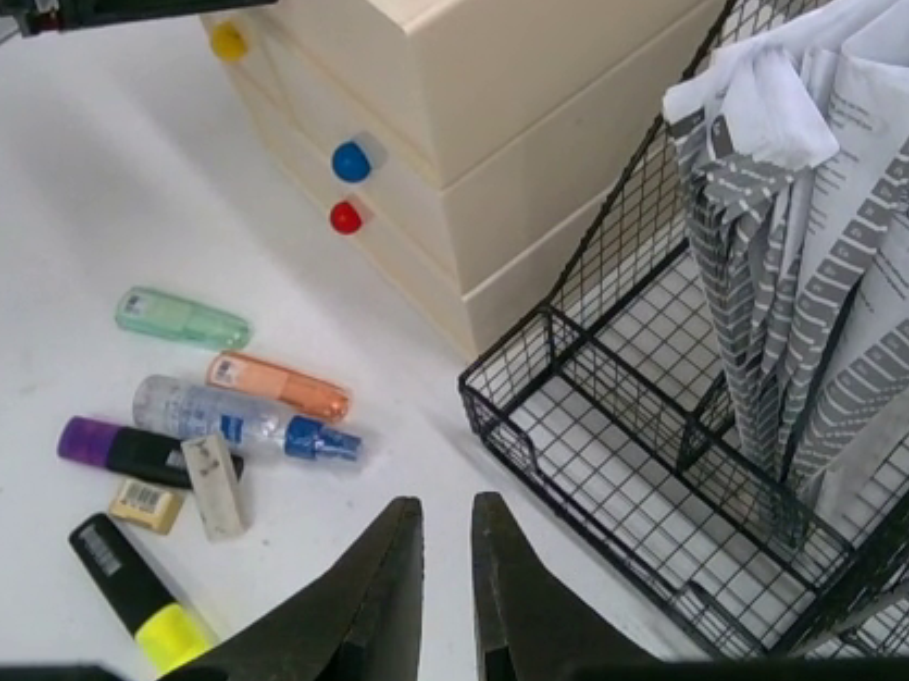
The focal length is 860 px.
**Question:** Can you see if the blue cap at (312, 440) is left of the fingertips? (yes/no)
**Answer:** Yes.

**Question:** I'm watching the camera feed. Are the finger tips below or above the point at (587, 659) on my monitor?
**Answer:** Above.

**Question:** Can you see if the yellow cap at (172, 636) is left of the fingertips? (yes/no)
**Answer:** Yes.

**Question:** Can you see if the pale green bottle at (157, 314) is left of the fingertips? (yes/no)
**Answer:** Yes.

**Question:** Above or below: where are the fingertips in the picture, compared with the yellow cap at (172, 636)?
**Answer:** Above.

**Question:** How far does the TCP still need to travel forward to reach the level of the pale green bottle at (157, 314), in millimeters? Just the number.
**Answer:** 287

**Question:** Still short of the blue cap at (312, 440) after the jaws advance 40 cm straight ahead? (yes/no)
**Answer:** No.

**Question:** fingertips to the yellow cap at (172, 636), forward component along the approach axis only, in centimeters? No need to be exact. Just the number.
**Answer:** 10

